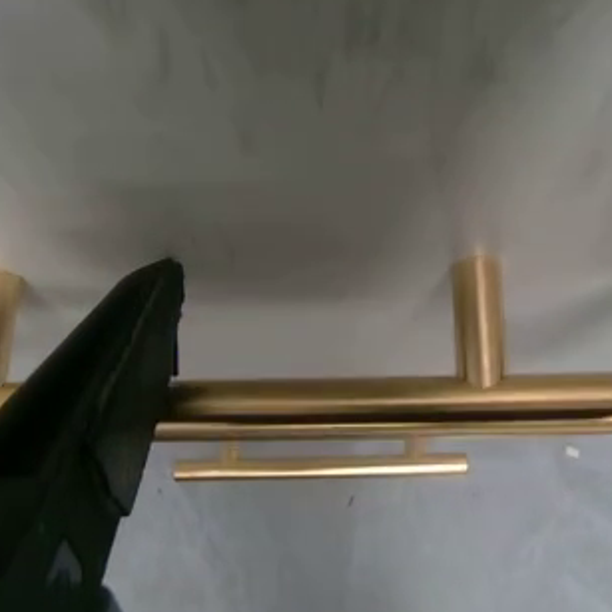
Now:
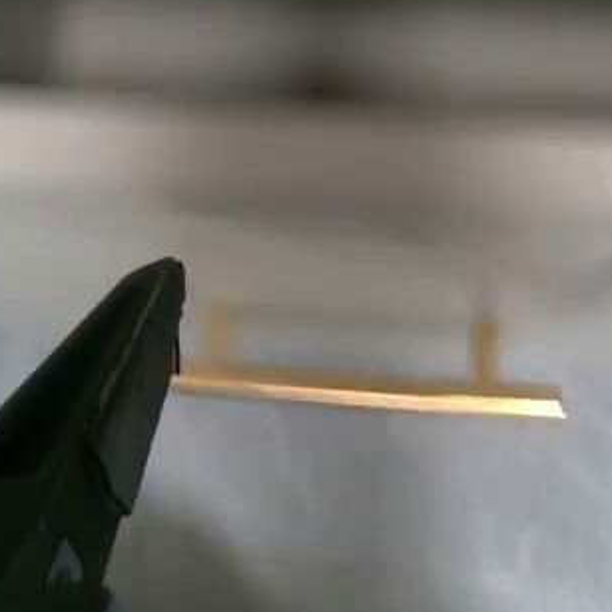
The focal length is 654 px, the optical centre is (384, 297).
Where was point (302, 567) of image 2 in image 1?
out of view
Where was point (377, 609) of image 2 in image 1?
out of view
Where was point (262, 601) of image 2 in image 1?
out of view
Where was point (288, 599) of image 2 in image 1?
out of view
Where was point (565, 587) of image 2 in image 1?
out of view
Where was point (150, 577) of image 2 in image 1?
out of view
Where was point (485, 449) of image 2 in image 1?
[466, 579]
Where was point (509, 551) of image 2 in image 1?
out of view
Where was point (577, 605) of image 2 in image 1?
out of view
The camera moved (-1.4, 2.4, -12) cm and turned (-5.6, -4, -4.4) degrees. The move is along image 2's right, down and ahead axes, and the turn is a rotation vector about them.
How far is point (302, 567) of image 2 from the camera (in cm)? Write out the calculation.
Same point in image 1: out of view, so can't triangulate
Depth by eye ≈ 60.4 cm
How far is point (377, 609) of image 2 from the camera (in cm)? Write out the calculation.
Same point in image 1: out of view, so can't triangulate
Depth by eye ≈ 59.7 cm
